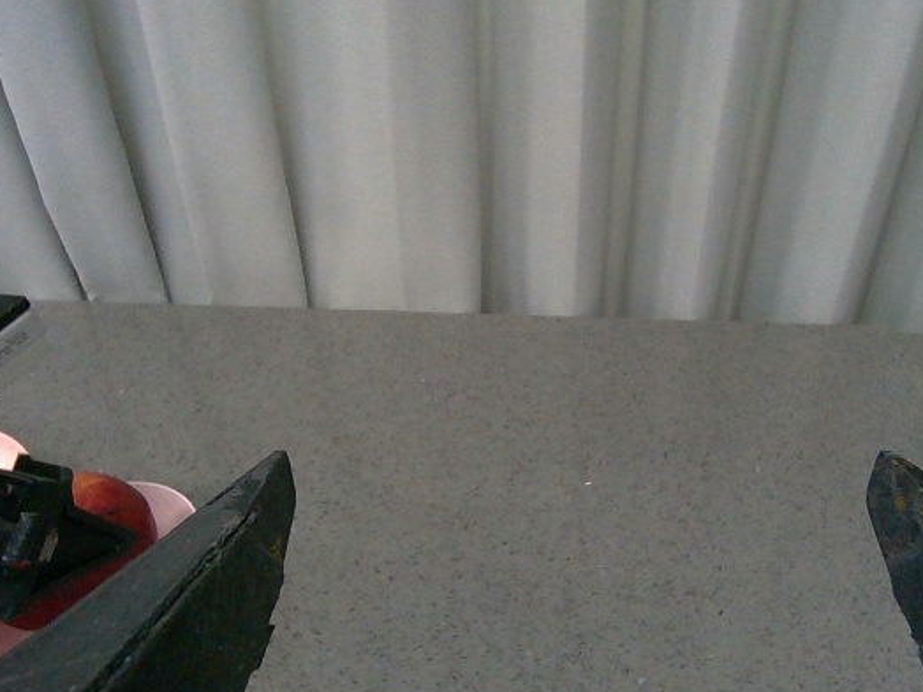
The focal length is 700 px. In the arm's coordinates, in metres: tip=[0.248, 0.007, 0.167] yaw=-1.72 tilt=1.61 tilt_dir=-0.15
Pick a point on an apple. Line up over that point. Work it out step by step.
Apple: at (99, 495)
Where the gripper would land: below the picture
Error right in the picture: about -0.234 m
Error up in the picture: about 0.206 m
Picture right, in the arm's axes = (cos(yaw), sin(yaw)) = (cos(-1.72), sin(-1.72)) = (-0.149, -0.989)
Picture up, in the arm's axes = (-sin(yaw), cos(yaw)) = (0.989, -0.149)
Move = error right * picture right + error up * picture up = -0.234 * (-0.149, -0.989) + 0.206 * (0.989, -0.149) = (0.239, 0.201) m
Goal = tip + move = (0.248, 0.007) + (0.239, 0.201) = (0.487, 0.208) m
Distance to move = sqrt(0.239^2 + 0.201^2) = 0.312 m
Already lined up (within 0.02 m)? 0.312 >= 0.02, so no
